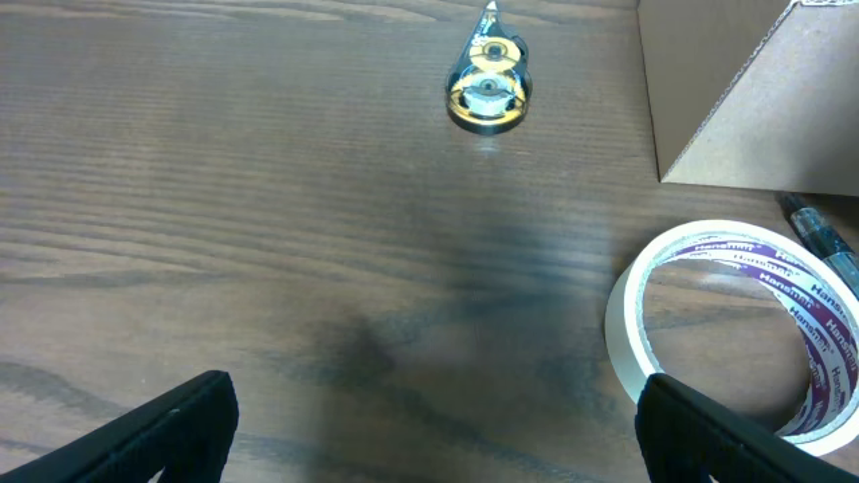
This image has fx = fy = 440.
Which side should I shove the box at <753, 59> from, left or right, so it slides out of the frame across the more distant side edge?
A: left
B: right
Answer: B: right
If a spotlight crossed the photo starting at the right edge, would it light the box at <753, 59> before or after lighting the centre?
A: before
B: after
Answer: A: before
